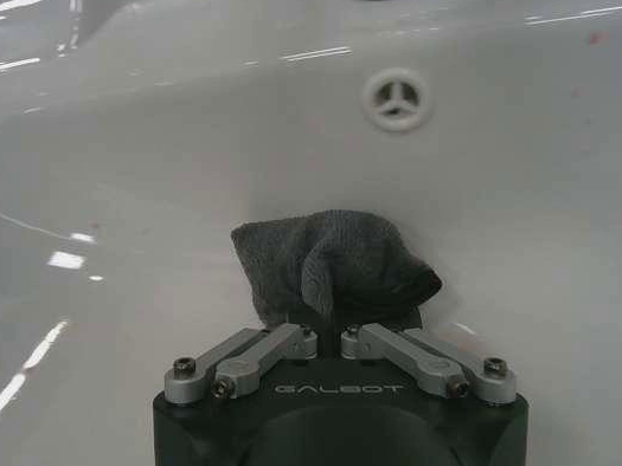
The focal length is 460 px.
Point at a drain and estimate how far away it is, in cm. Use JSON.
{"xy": [396, 96], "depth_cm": 18.7}
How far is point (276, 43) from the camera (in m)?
0.208
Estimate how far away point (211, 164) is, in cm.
23.1
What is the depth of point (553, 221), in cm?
20.4
